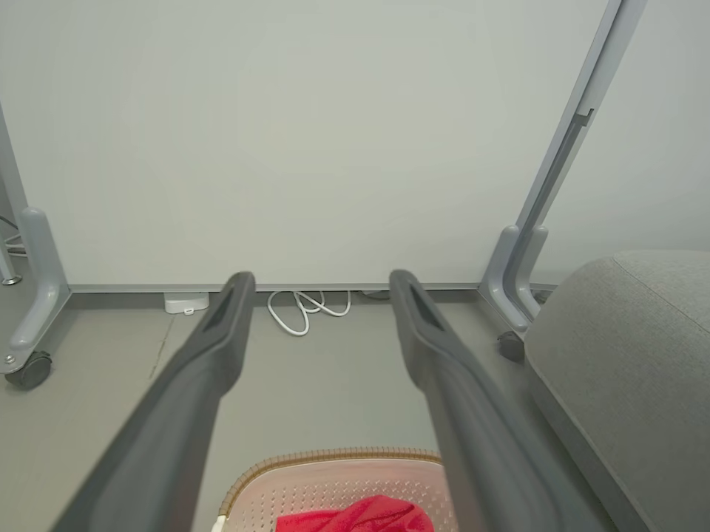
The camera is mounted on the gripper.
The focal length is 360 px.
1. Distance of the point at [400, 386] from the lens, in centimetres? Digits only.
70.9
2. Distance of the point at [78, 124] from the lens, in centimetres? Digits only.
52.5
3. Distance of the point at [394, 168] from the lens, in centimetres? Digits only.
69.1
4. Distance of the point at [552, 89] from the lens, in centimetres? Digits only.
67.3
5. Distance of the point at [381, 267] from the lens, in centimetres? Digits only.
81.9
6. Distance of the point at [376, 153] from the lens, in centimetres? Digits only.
66.5
